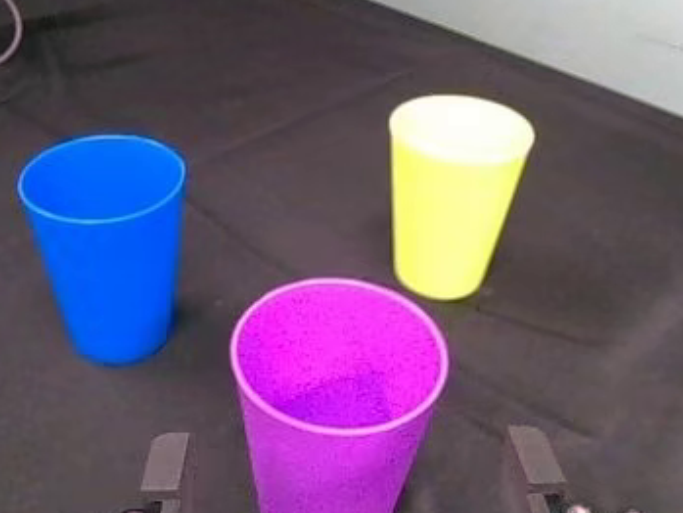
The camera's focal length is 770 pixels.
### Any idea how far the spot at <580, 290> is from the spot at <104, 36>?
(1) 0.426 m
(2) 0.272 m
(1) 0.426 m

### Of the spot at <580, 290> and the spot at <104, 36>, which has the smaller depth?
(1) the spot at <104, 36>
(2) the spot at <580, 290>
(2) the spot at <580, 290>

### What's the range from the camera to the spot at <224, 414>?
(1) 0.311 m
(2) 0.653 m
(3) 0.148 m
(1) 0.311 m

